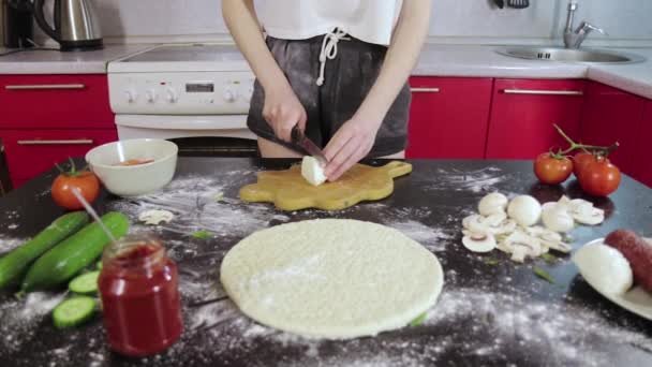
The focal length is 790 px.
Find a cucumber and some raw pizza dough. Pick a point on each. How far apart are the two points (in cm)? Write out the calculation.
Cucumber: at (73, 253), depth ≈ 100.5 cm
Raw pizza dough: at (332, 277), depth ≈ 100.6 cm
Gap across the image ≈ 33.0 cm
Depth gap = 100.6 - 100.5 = 0.1 cm
Straight-line distance = √(gap across the image² + depth gap²) = √(33.0² + 0.1²) = 33.0 cm
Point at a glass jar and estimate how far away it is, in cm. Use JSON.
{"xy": [139, 296], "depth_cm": 85.5}
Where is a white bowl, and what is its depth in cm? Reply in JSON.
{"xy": [134, 173], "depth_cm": 124.1}
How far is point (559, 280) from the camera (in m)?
1.014
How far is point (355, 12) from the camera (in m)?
1.509
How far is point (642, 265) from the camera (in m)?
0.953
